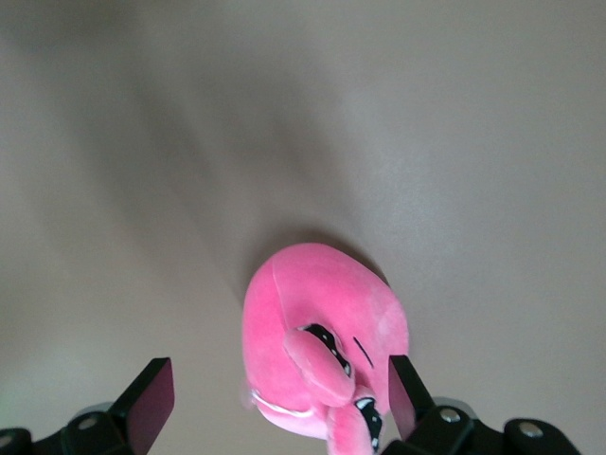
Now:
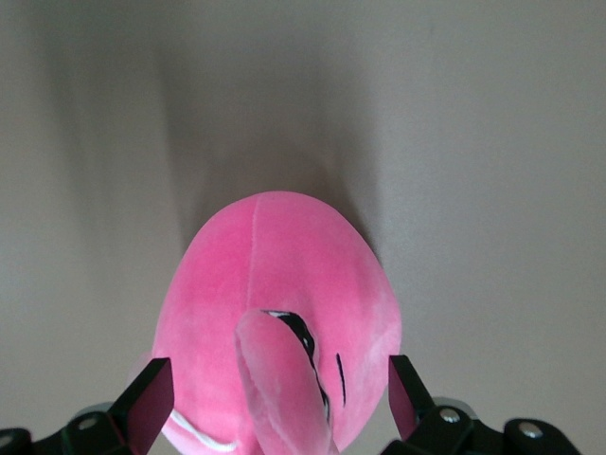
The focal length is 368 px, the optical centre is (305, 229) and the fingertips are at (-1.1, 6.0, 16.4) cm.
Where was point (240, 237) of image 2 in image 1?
[269, 290]
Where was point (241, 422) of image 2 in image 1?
[310, 395]
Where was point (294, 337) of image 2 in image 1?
[316, 338]
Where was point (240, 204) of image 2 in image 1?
[263, 268]
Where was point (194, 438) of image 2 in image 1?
[289, 415]
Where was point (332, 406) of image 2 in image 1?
[362, 369]
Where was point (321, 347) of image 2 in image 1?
[340, 336]
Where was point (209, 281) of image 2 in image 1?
[262, 323]
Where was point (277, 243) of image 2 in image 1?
[292, 285]
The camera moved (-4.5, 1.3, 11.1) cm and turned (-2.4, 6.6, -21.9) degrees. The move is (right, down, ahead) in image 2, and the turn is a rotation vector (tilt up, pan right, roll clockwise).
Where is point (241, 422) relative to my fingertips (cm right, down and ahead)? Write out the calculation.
In image 1: (310, 395)
Lens distortion: small
Without the rotation = (310, 395) rotated by (2.4, -6.6, 21.9) degrees = (209, 361)
Disparity in y = 361 - 422 = -61 px
Pixels from centre = 361 - 229 = 132 px
Depth = (focal length × move down - pixels from centre × move ahead) / disparity = (368 × 1.3 - 132 × 11.1) / (-61) = (478.4 - 1465.2) / (-61) = -986.8 / (-61) = 16.2 cm
Right of the camera = (x - centre x) × depth / focal length = (241 - 305) × 16.2 / 368 = -2.8 cm
Down from the camera = (y - centre y) × depth / focal length = (422 - 229) × 16.2 / 368 = 8.5 cm
From the fingertips = (right, down, depth) - fingertips = (-2.8, 8.5, 16.2) - (-1.1, 6.0, 16.4) = (-1.7, 2.5, -0.2) cm
Would closing now pinch that exact spot? no
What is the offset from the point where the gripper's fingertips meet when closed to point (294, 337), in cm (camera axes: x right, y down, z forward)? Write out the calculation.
In image 1: (316, 338)
Lens distortion: small
Without the rotation = (316, 338) rotated by (2.4, -6.6, 21.9) degrees = (236, 311)
Disparity in x = 236 - 294 = -58 px
Pixels from centre = 236 - 305 = -69 px
Depth = (focal length × move right - pixels from centre × move ahead) / disparity = (368 × (-4.5) - (-69) × 11.1) / (-58) = (-1656 - (-765.9)) / (-58) = -890.1 / (-58) = 15.3 cm
Right of the camera = (x - centre x) × depth / focal length = (294 - 305) × 15.3 / 368 = -0.5 cm
Down from the camera = (y - centre y) × depth / focal length = (337 - 229) × 15.3 / 368 = 4.5 cm
From the fingertips = (right, down, depth) - fingertips = (-0.5, 4.5, 15.3) - (-1.1, 6.0, 16.4) = (0.6, -1.5, -1.1) cm
Would closing now pinch that exact spot? maybe
